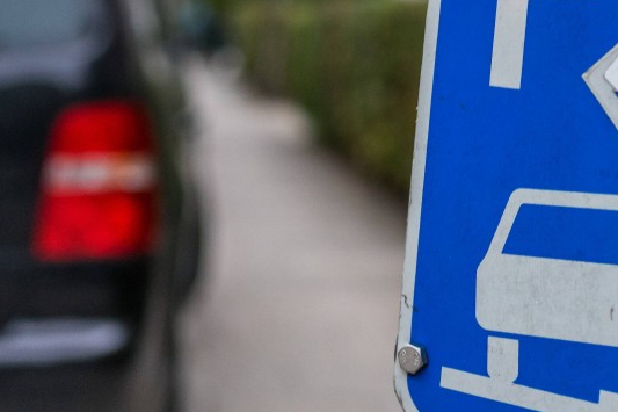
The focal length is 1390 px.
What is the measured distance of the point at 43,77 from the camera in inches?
127

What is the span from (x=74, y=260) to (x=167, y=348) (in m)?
0.48

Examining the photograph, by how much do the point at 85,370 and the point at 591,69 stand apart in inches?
80.7

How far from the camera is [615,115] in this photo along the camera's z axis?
142 centimetres

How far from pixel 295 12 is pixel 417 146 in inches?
655

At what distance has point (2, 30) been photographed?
10.8 ft

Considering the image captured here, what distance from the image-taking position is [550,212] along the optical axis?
1466 mm

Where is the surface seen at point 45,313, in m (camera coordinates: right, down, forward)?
(-0.61, 0.25, 3.22)

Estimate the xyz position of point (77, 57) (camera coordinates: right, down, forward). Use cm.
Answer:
(-55, -35, 328)

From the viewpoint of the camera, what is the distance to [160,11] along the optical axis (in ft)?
16.5

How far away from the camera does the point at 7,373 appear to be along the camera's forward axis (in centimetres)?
317

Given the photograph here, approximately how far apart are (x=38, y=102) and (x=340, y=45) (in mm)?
9746

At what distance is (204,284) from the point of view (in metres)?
7.43

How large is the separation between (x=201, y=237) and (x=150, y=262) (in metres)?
2.72

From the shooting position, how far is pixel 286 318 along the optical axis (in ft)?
22.1

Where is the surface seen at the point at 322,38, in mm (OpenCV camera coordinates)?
(143, -1700, 14120)

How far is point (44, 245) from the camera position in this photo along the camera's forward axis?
10.5 ft

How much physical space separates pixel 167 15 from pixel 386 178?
5.90 metres
